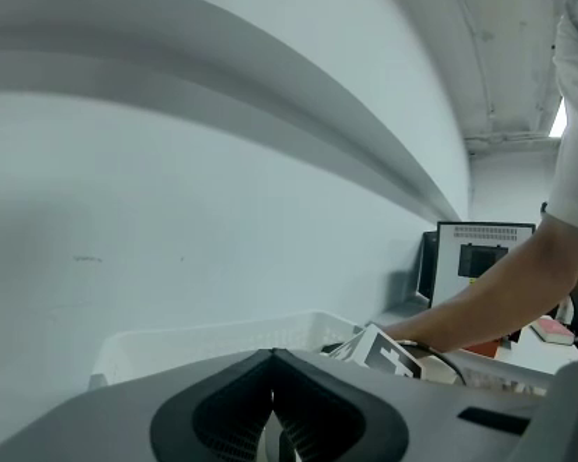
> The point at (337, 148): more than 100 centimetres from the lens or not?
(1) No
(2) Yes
(1) No
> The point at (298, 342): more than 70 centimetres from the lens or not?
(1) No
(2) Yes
(1) No
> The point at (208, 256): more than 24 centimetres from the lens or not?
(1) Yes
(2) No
(1) Yes
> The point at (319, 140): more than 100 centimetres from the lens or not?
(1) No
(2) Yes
(1) No
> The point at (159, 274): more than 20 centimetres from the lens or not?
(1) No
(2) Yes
(2) Yes
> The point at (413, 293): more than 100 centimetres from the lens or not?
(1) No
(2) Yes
(2) Yes
